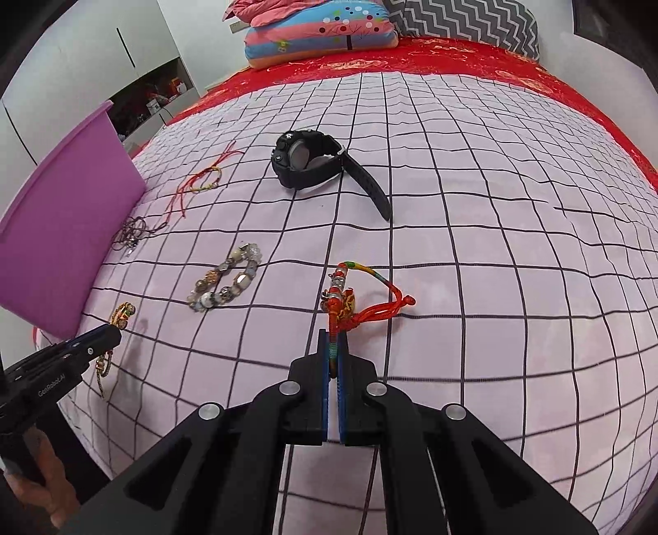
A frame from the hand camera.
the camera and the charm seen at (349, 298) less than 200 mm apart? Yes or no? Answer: yes
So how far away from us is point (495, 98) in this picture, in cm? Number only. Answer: 32.1
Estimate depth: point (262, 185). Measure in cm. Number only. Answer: 25.5
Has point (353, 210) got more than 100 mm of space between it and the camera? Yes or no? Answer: yes
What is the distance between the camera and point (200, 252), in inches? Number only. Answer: 8.6
